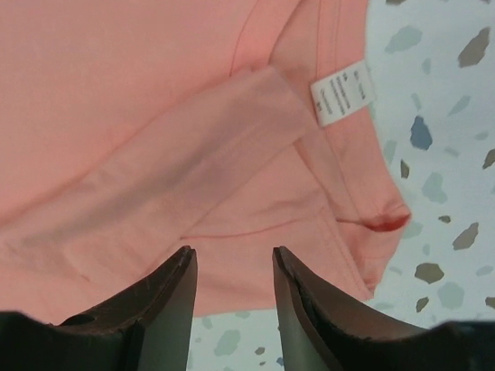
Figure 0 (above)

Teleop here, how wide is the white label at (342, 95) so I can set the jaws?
Approximately 0.034 m.
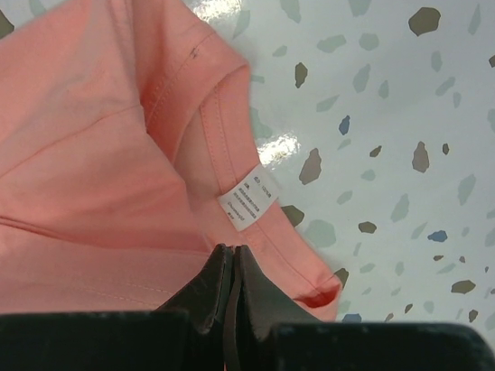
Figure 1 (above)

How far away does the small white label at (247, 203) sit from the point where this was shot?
Approximately 0.211 m.
